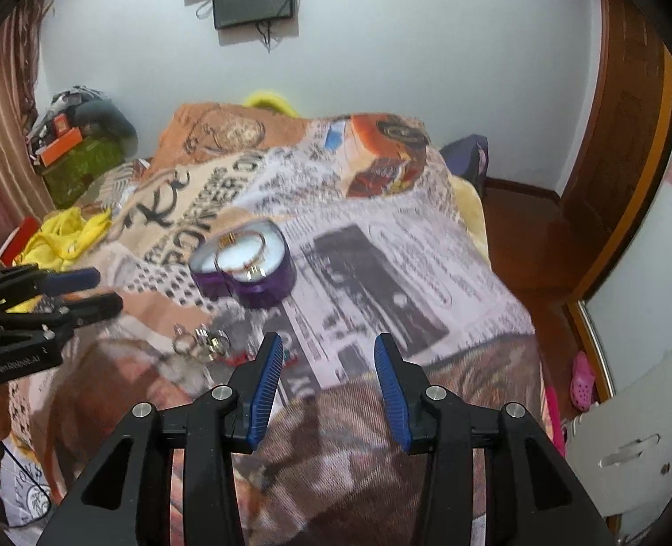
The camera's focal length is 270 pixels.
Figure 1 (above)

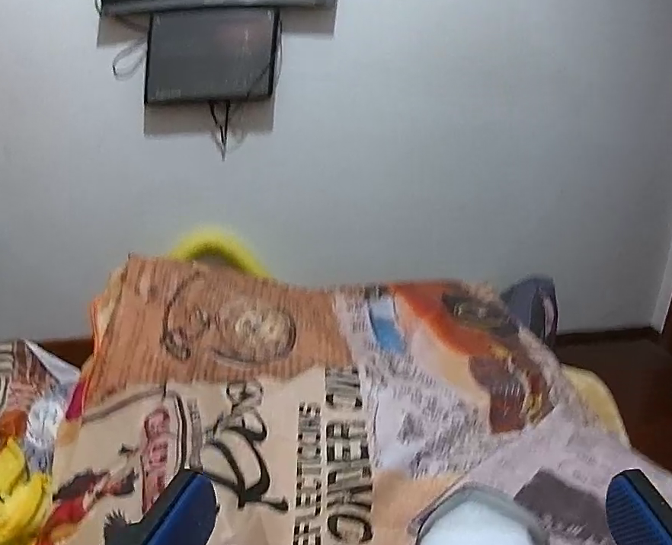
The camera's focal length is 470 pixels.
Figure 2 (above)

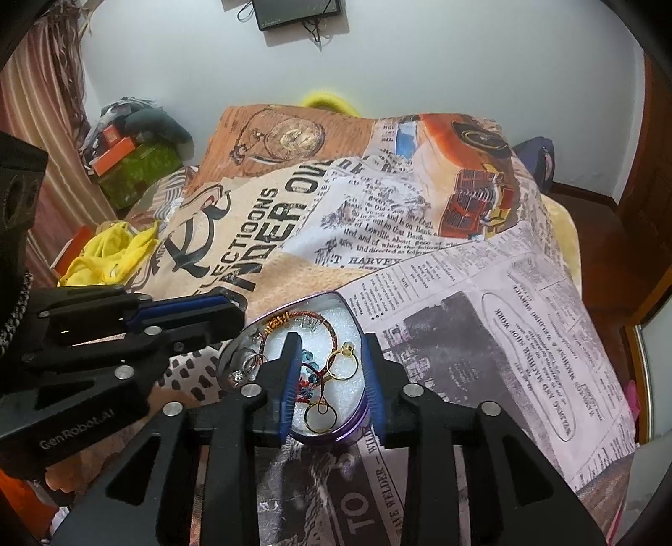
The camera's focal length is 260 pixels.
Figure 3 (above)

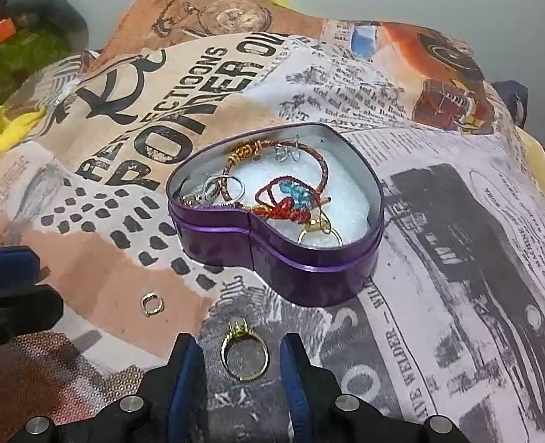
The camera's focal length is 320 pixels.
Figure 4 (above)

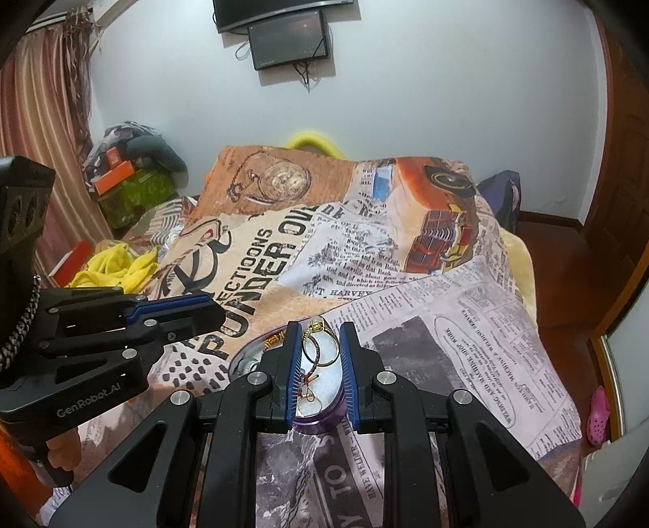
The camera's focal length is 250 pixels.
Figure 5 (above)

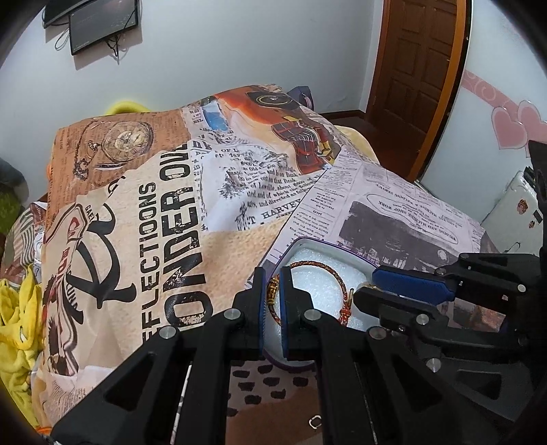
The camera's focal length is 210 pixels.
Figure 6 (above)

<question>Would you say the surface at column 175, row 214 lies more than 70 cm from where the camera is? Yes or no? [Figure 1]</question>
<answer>no</answer>
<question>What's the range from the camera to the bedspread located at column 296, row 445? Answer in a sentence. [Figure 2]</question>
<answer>It's 43.6 cm away.</answer>
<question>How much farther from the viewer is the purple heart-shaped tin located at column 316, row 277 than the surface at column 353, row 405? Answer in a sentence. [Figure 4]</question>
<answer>The purple heart-shaped tin located at column 316, row 277 is 4.7 cm farther back.</answer>
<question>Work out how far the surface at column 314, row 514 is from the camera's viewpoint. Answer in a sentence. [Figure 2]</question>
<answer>The camera is 35.1 cm from the surface at column 314, row 514.</answer>
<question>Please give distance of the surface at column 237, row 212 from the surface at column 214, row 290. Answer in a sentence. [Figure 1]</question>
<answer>I get 13.6 cm.</answer>
